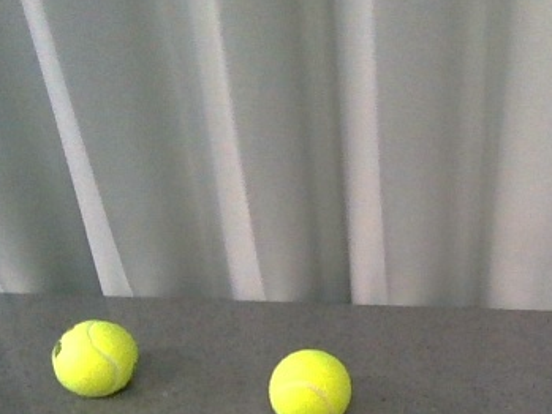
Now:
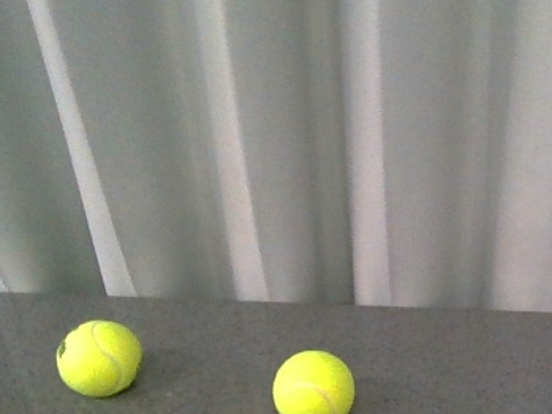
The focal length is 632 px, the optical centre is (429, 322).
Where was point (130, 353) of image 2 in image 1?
[125, 352]
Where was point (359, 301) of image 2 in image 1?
[356, 300]
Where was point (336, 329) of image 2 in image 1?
[332, 328]
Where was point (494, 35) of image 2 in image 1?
[489, 33]
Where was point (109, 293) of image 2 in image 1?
[106, 293]
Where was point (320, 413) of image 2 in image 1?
[316, 412]
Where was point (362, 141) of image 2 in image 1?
[358, 140]
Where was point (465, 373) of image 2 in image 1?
[462, 372]
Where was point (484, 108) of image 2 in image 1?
[480, 106]
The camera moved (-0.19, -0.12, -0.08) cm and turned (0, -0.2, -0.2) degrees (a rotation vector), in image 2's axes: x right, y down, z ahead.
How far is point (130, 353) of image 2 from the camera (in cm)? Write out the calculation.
Match in image 1: (125, 352)
Lens distortion: small
With the camera's turn undone = (125, 352) rotated by (0, 0.2, 0.2) degrees = (128, 351)
Parallax in x = 128 − 130 = -2 px, too small to triangulate
Depth by eye ≈ 56.7 cm
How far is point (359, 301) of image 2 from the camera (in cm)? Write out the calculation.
Match in image 1: (356, 300)
Lens distortion: small
With the camera's turn undone = (356, 300) rotated by (0, 0.2, 0.2) degrees = (358, 300)
Parallax in x = 358 − 359 = -1 px, too small to triangulate
Depth by eye ≈ 74.7 cm
